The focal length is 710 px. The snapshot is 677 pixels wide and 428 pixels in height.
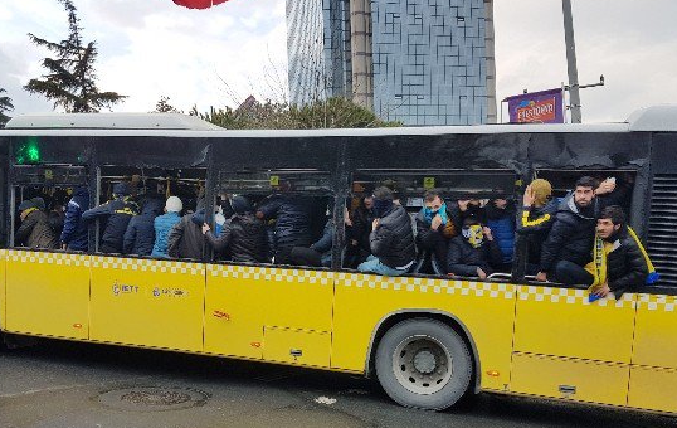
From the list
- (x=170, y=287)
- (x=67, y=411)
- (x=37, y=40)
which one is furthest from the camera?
(x=37, y=40)

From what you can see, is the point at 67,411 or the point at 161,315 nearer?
the point at 67,411

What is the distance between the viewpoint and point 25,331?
919cm

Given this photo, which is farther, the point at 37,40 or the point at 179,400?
the point at 37,40

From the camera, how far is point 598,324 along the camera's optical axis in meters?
6.84

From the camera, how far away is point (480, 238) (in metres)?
7.24

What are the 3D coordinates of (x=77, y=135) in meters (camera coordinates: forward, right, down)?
(8.93, -3.32, -1.00)

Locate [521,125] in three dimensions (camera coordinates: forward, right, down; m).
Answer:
(7.18, 1.82, -0.88)

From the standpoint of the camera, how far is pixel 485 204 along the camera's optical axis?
7296 millimetres

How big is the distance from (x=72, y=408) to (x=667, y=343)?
18.8ft

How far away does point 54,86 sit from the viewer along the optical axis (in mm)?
36819

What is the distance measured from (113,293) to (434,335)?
4.00m

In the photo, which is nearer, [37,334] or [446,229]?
[446,229]

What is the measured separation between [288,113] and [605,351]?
76.8ft

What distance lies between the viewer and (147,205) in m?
8.61

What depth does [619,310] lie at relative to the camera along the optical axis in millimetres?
6782

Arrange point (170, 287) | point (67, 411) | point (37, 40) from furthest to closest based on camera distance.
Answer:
point (37, 40), point (170, 287), point (67, 411)

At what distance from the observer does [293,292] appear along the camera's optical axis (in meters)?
7.87

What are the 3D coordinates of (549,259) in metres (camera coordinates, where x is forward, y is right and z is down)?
(7.01, 2.04, 0.45)

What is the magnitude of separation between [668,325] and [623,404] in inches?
33.6

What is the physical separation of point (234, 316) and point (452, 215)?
2738 millimetres

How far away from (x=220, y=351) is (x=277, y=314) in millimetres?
883

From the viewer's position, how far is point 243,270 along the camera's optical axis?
814 centimetres
